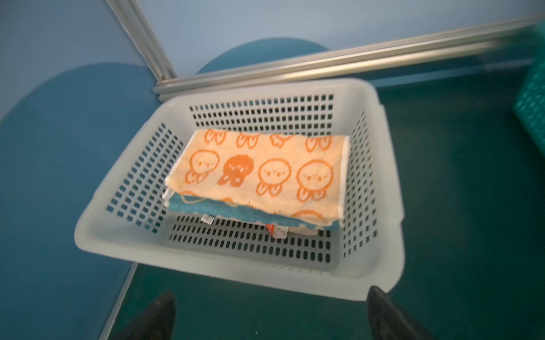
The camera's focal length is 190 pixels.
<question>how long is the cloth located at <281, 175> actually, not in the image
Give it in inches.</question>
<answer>9.4</answer>
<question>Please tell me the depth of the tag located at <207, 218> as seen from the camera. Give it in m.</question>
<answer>0.261</answer>
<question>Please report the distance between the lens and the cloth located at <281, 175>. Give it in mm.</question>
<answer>256</answer>
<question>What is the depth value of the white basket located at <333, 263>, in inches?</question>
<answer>9.0</answer>
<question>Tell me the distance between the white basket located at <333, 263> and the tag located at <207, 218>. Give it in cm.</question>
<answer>17.1</answer>
